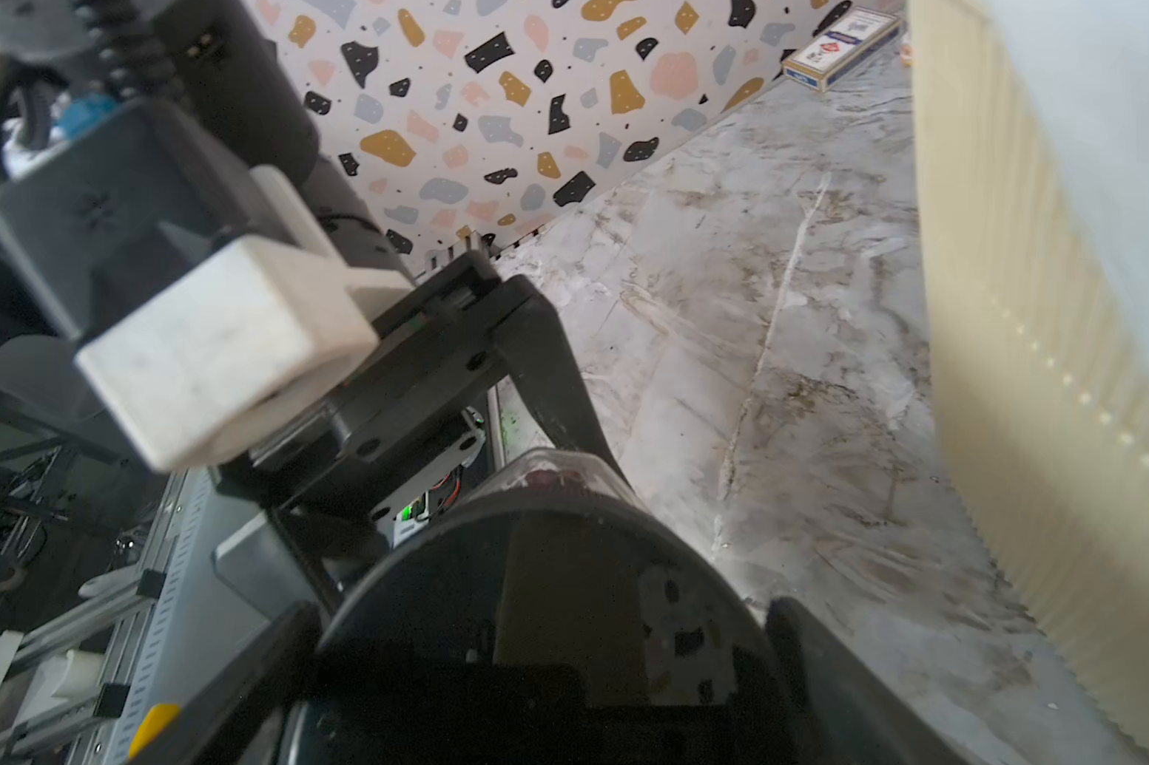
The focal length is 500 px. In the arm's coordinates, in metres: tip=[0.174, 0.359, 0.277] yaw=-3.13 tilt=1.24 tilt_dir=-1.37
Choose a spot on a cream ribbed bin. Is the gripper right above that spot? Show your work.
Cream ribbed bin: at (1135, 573)
Going straight down, the gripper lands at: (548, 627)
Gap right in the image ≈ 0.127 m
Gap up in the image ≈ 0.025 m
Image right, in the arm's axes = (cos(yaw), sin(yaw)) = (cos(-3.13), sin(-3.13)) = (-1.000, -0.012)
Image up, in the arm's axes = (-sin(yaw), cos(yaw)) = (0.012, -1.000)
Move = gap right · image right + gap up · image up = 0.127 · (-1.000, -0.012) + 0.025 · (0.012, -1.000) = (-0.127, -0.027) m
Goal = tip + move = (0.174, 0.359) + (-0.127, -0.027) = (0.047, 0.332) m
Length of the move = √((-0.127)² + (-0.027)²) = 0.130 m
Lined up (within 0.02 m)? 0.130 ≥ 0.02, so no
